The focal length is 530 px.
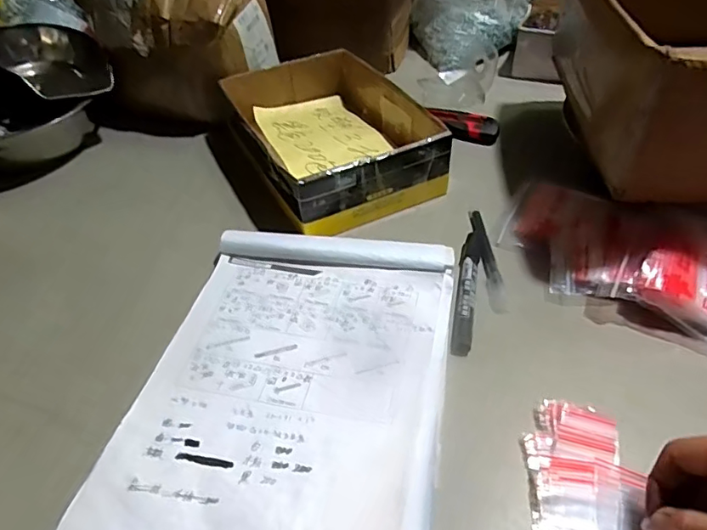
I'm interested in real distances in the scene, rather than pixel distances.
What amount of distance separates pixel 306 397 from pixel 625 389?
24.4 cm

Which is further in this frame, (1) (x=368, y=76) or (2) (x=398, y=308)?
(1) (x=368, y=76)

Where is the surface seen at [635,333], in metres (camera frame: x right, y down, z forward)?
(0.232, 0.056, 0.439)

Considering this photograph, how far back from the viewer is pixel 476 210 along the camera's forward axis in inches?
21.71

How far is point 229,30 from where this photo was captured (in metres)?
0.606

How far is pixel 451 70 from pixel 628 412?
21.47 inches

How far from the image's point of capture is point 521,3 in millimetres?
775

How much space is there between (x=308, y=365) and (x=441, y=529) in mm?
152

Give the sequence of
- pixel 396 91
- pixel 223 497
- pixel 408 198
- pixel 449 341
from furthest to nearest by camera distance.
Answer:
pixel 396 91
pixel 408 198
pixel 449 341
pixel 223 497

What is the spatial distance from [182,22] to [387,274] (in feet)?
1.238

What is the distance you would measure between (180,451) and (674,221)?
0.447m

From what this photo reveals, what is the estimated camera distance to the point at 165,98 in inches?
26.56

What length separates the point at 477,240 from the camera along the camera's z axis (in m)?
0.514

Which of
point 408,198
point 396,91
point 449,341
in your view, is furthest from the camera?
point 396,91

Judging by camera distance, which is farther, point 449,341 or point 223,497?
point 449,341

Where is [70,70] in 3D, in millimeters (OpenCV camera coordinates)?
(-377, -258, 708)

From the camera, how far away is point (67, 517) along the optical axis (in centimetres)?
34.1

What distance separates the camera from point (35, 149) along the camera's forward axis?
62.4 cm

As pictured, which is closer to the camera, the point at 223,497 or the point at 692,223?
the point at 223,497

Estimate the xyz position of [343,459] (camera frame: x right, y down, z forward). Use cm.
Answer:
(-0.7, 13.2, 36.2)

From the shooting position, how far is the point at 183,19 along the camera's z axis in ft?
1.965

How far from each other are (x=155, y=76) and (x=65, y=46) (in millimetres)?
152

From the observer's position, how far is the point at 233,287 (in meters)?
0.479
